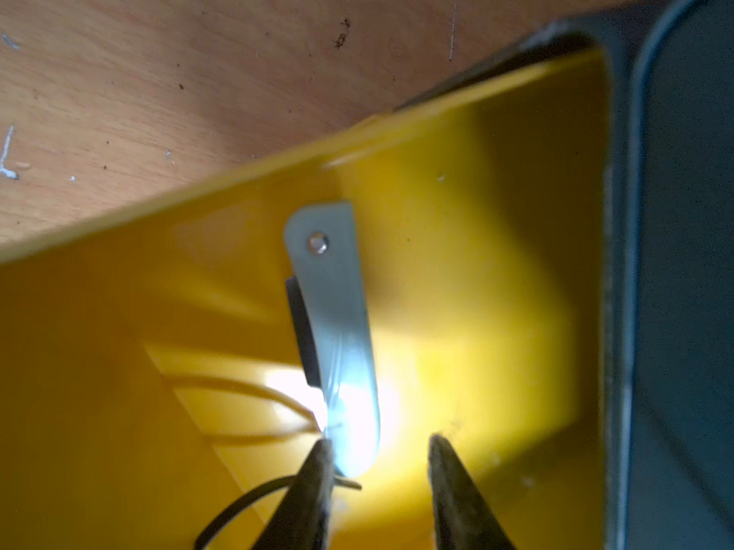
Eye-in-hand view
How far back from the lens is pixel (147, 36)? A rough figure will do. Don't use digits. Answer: Thirteen centimetres
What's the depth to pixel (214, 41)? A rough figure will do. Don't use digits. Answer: Fourteen centimetres
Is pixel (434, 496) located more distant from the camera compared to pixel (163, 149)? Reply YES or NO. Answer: NO
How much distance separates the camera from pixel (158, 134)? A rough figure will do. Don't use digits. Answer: Fourteen centimetres
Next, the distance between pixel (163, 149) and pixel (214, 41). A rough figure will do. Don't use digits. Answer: Five centimetres
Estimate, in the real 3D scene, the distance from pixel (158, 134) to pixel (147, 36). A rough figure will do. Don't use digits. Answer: Four centimetres
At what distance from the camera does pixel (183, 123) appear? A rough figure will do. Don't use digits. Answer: Fifteen centimetres
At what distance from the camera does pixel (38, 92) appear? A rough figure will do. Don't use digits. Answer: Thirteen centimetres
